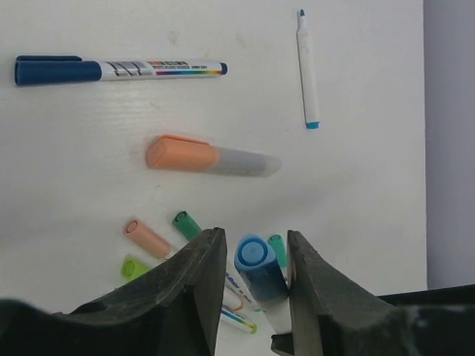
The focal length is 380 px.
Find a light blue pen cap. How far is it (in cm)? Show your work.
Pixel: (256, 264)
Edge pixels: (241, 275), (277, 262)
Size in pixels = √((277 − 241)² + (275 − 262)²) = 38 px
Actual size ≈ 1.2 cm
Depth = focal length × actual size / size in pixels = 380 × 1.2 / 38 = 12.0 cm
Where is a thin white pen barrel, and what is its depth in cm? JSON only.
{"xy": [235, 162], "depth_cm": 27.9}
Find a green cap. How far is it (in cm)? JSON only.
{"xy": [183, 222], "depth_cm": 26.1}
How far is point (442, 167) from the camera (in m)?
0.704
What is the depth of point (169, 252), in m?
0.251
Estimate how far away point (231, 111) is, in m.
0.297
